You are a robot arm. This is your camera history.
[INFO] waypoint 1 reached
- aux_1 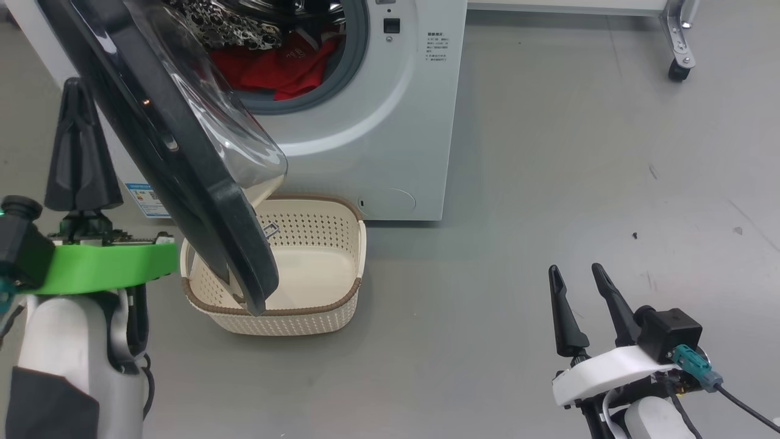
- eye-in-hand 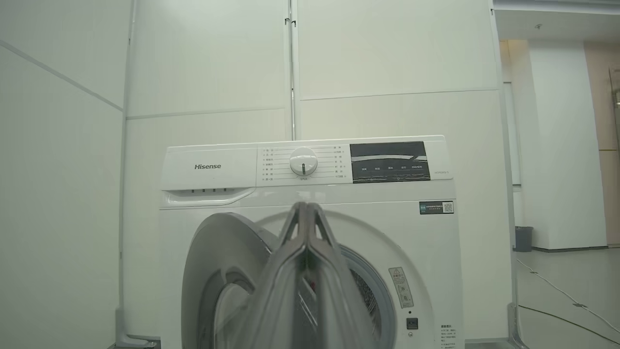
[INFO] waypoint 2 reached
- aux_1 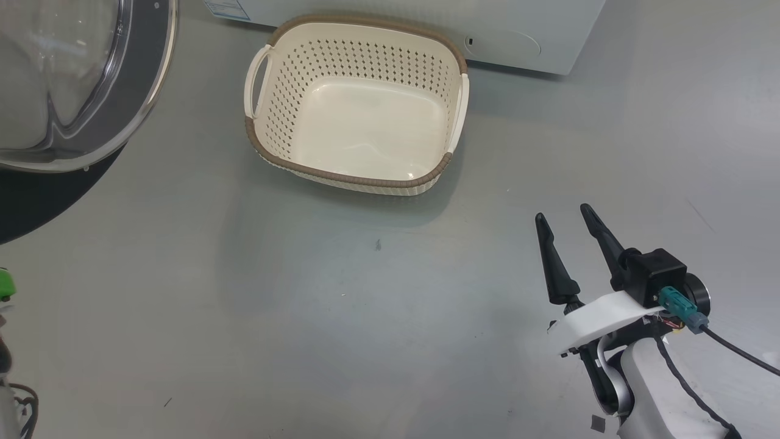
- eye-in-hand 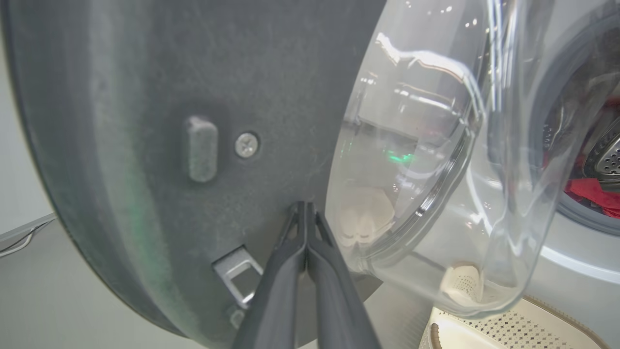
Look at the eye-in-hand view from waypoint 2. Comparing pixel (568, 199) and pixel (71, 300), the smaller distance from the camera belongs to pixel (568, 199).
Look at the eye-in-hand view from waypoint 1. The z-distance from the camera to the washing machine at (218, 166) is 1.4 ft.
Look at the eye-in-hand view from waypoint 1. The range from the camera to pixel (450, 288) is 1.3 ft.
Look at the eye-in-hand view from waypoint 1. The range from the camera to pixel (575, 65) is 6.9 ft.
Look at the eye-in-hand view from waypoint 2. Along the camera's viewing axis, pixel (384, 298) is 1.6 ft out.
